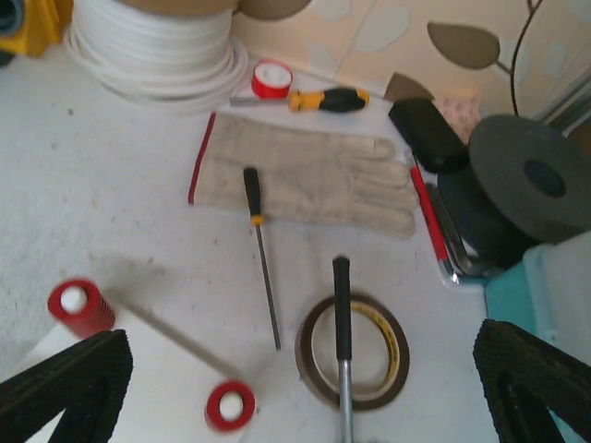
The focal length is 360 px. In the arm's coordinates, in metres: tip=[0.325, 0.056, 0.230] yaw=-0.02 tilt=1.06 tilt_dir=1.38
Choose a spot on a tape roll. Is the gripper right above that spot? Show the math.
Tape roll: pixel (271, 76)
Spot straight below the gripper: (231, 400)
Offset right in the image ~ 0.019 m
Offset up in the image ~ 0.373 m
Image right, in the arm's axes = (cos(yaw), sin(yaw)) = (cos(-0.02), sin(-0.02)) = (1.000, -0.020)
Image up, in the arm's axes = (-sin(yaw), cos(yaw)) = (0.020, 1.000)
Move = offset right * image right + offset up * image up = 0.019 * (1.000, -0.020) + 0.373 * (0.020, 1.000) = (0.026, 0.373) m
New position = tip + move = (0.325, 0.056) + (0.026, 0.373) = (0.351, 0.429) m
Length of the move = sqrt(0.026**2 + 0.373**2) = 0.374 m
Lined up (within 0.02 m)? 0.374 >= 0.02, so no
